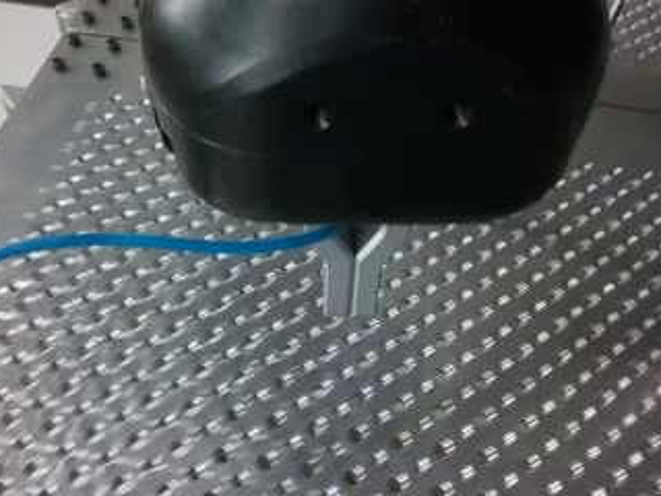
Input: What margin of depth does pixel (71, 182) have over pixel (548, 383)?
Output: about 6.1 cm
Input: depth check: pixel (137, 114) vs pixel (579, 350), which is farther
Output: pixel (137, 114)
Input: Am I right that pixel (77, 145) is closer to the camera than pixel (193, 277), or not?
Output: no
Input: How far away from the viewer does pixel (38, 60) sit?
Output: about 49.2 cm
Input: Pixel (77, 145) and pixel (137, 114): distance?
Output: about 4.6 cm
Input: distance pixel (71, 182) and pixel (548, 383)
Output: about 29.9 cm
